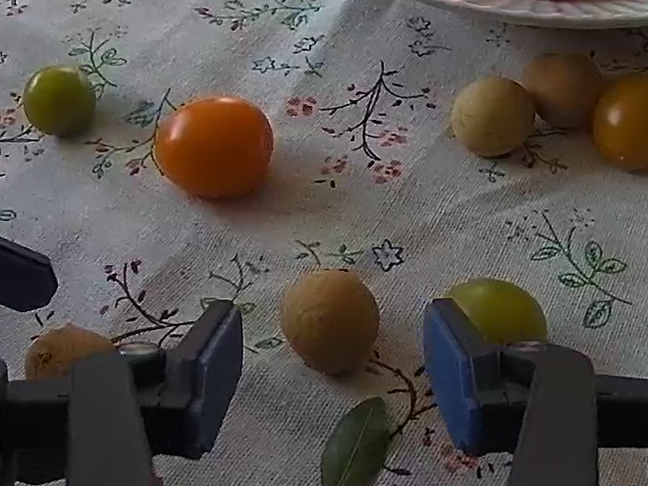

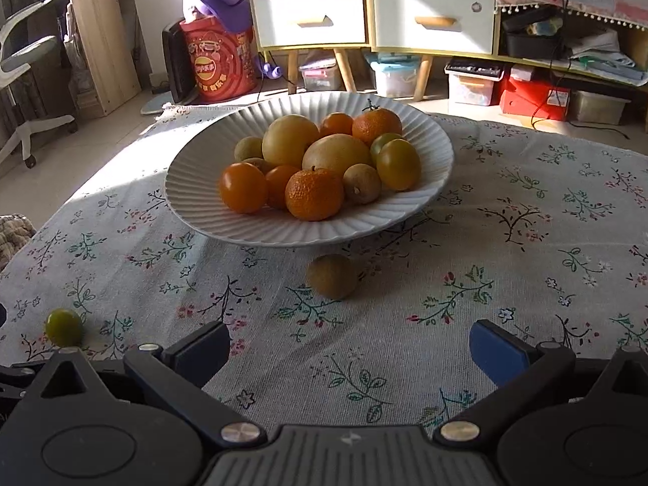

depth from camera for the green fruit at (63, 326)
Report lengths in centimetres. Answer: Estimated at 17.4 cm.
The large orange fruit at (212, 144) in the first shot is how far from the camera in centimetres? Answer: Somewhere near 21.7 cm.
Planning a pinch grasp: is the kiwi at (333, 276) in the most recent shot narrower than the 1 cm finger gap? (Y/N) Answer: N
